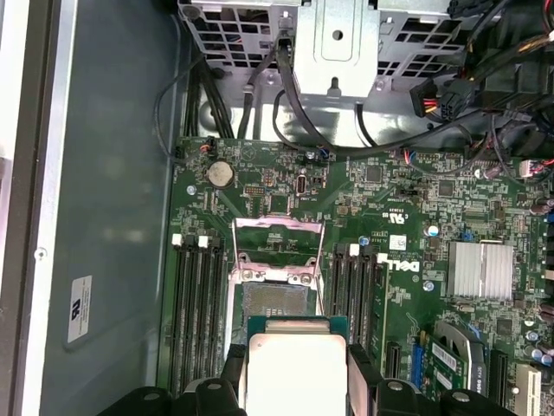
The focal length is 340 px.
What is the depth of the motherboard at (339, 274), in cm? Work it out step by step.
Actual size ≈ 30.1 cm
Edges: (165, 264), (544, 287)
Size in the image = √((544 − 165)² + (287 − 264)²) = 380 px
Depth = focal length × actual size / size in the image = 340 × 30.1 / 380 = 26.9 cm
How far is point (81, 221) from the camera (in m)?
0.162
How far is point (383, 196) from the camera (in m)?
0.274
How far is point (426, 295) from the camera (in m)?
0.270
